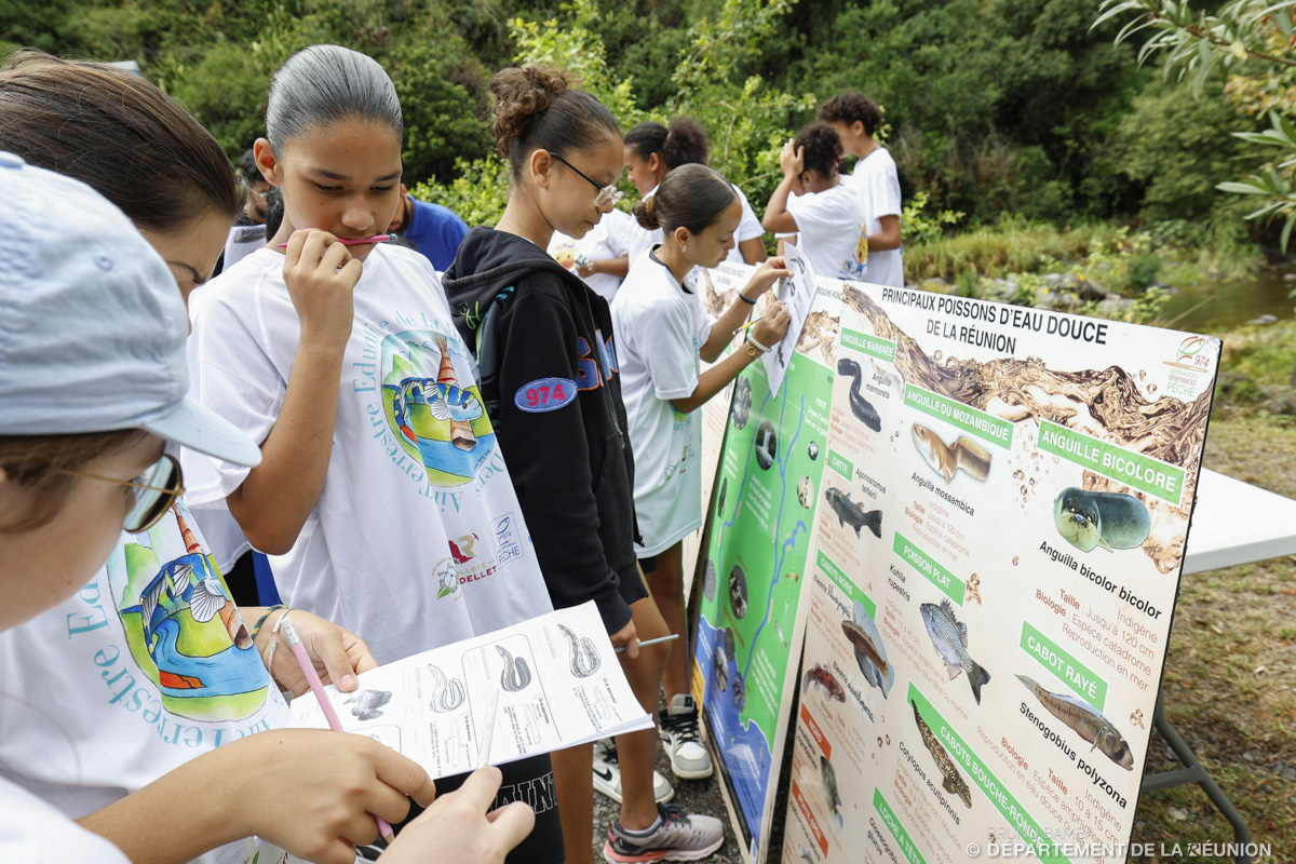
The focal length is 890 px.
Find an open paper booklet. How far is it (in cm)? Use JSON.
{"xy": [464, 683], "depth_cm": 85.8}
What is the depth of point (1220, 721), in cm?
176.3
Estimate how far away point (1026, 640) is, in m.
0.976
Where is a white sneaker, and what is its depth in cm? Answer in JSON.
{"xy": [683, 739], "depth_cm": 196.0}
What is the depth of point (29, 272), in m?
0.469
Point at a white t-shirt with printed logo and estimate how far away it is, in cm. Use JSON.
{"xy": [385, 460], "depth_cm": 101.0}
